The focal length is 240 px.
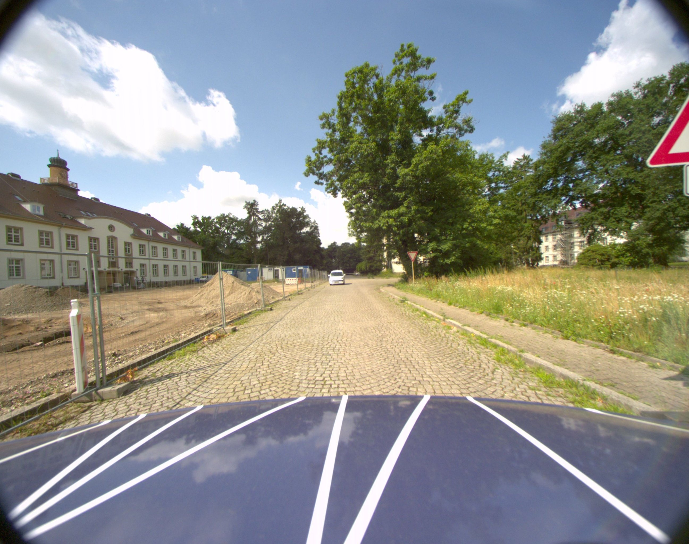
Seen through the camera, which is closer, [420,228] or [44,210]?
[420,228]

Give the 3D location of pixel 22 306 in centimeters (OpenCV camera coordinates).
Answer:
(-2175, 211, 1629)

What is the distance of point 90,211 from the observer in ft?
133

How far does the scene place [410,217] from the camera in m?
18.7

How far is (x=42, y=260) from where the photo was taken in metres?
30.7

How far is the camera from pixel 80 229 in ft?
116

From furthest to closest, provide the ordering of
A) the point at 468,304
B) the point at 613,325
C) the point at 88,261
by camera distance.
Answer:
the point at 88,261
the point at 468,304
the point at 613,325

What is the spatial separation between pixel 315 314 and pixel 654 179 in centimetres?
879

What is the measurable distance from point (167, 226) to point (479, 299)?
71.9 m

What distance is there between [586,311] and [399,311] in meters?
5.20

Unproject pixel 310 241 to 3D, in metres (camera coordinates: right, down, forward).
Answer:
(-10.96, -10.17, 74.09)

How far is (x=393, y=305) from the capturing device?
434 inches

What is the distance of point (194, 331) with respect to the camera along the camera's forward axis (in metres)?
7.97

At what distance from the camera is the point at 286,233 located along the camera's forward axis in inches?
2647

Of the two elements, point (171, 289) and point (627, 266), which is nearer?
point (627, 266)

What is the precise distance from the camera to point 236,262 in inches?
3082

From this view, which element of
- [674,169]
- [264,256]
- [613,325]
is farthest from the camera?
[264,256]

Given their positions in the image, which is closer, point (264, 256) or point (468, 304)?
point (468, 304)

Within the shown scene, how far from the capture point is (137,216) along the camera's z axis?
52.6 meters

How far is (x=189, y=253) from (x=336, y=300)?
198ft

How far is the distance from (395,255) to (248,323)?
13.3 meters

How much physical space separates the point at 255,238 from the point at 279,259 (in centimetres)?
947

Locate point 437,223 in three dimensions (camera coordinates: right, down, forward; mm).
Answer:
(7307, -4050, 19208)
